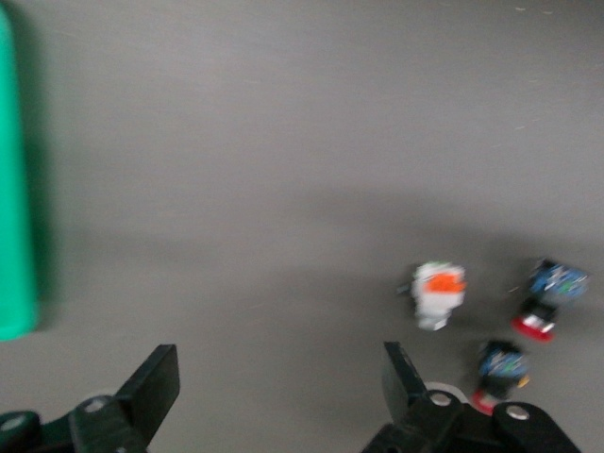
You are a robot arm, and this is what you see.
[INFO] camera range to point 159,265 (centimetres): 38.4
[INFO] point 552,106 depth estimate (centimetres): 32.5
[INFO] point 442,220 camera depth (centimetres): 36.1
[INFO] depth to point 400,266 (centimetres): 37.8
[INFO] direct distance point 552,106–point 159,265 (centimetres): 40.7
[INFO] point 96,213 z-depth (centimetres): 36.6
[INFO] point 222,236 distance to camera (centimetres): 37.2
